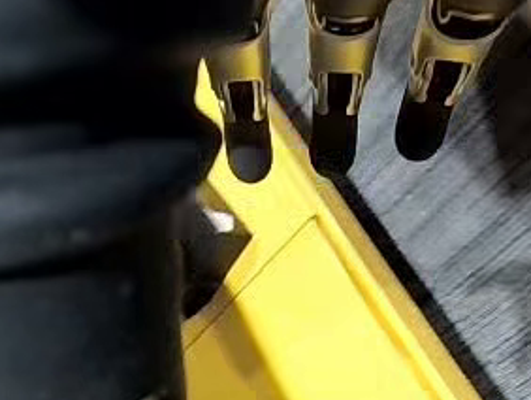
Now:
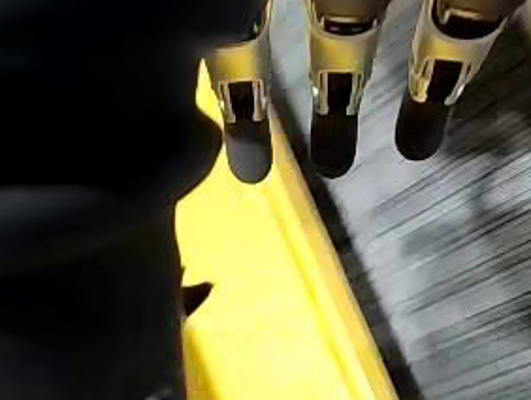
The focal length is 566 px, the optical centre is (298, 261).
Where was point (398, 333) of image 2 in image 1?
[498, 380]
